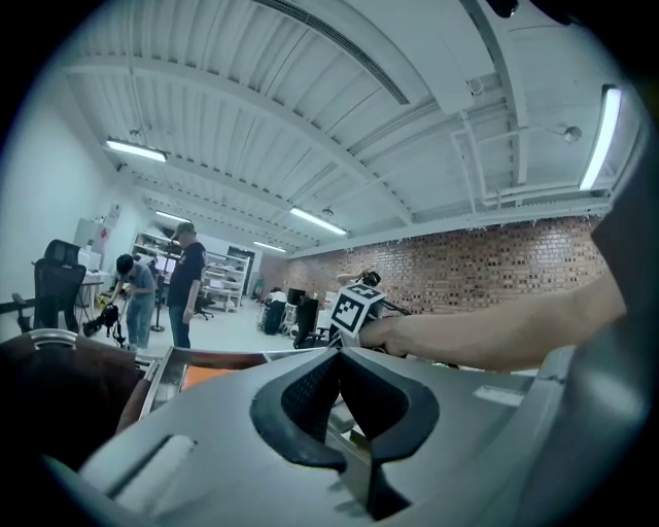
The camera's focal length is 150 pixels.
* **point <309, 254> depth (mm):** 4808
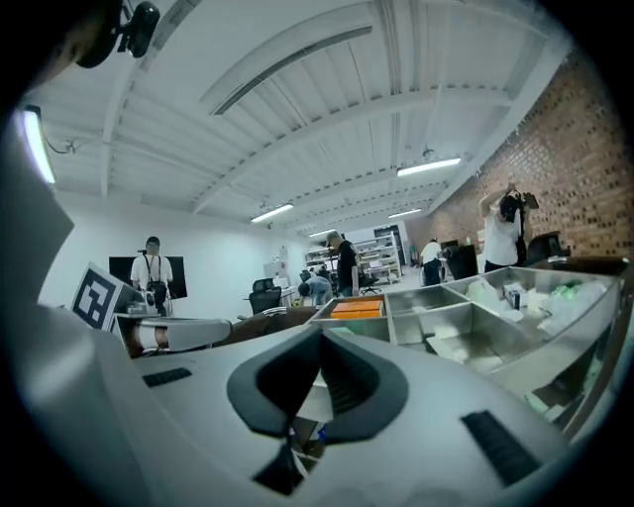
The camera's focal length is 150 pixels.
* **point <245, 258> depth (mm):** 3833
